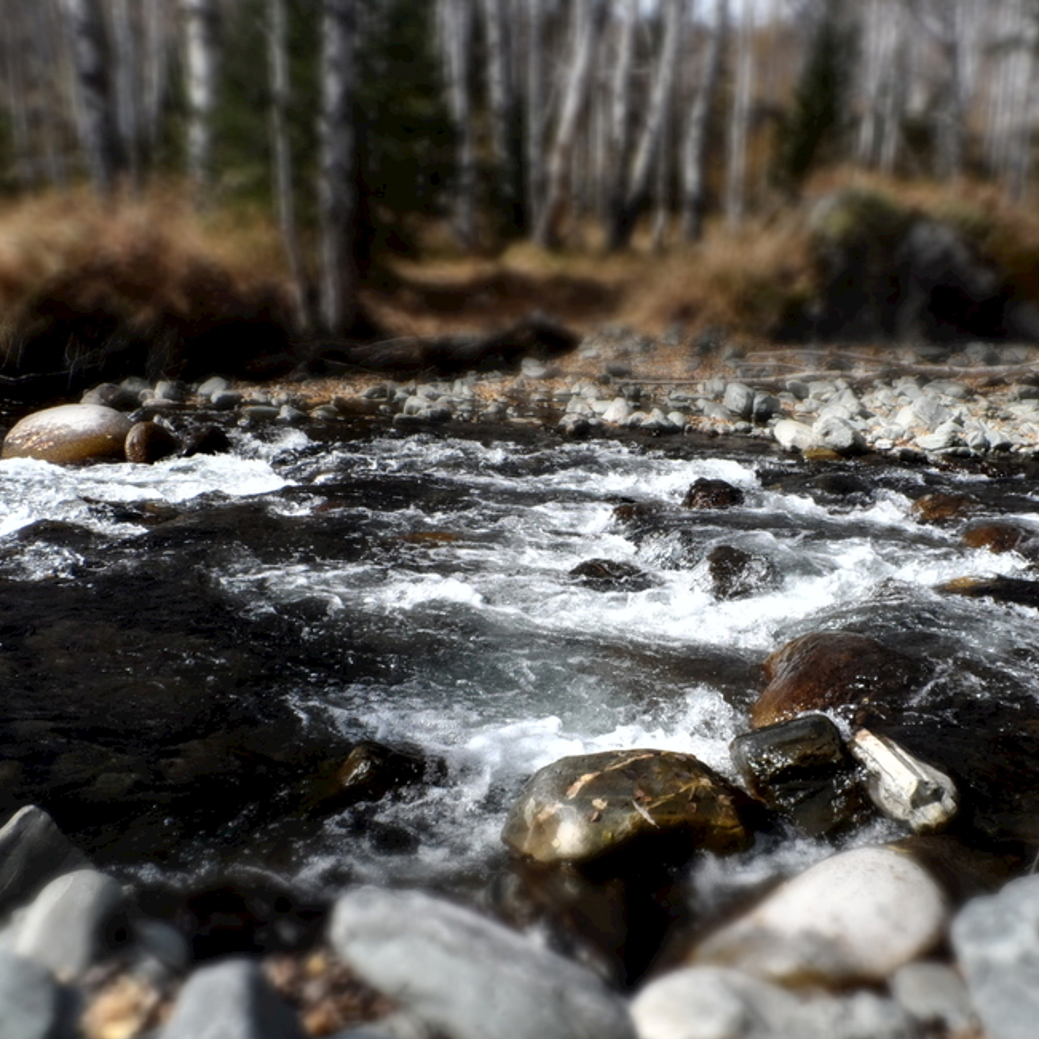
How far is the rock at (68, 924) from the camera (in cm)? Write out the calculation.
Opposite edges: (22, 956), (114, 878)
Physical span ≈ 29.9 cm
Apparent span = √((114 − 22)² + (956 − 878)²) = 121 px
Focal length ≈ 960 px
Depth = focal length × physical span / apparent span = 960 × 29.9 / 121 = 237.2 cm
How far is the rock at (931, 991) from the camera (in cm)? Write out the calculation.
Opposite edges: (888, 984), (972, 1011)
Physical span ≈ 21.5 cm
Apparent span = √((972 − 888)² + (1011 − 984)²) = 88 px
Depth = focal length × physical span / apparent span = 960 × 21.5 / 88 = 234.5 cm
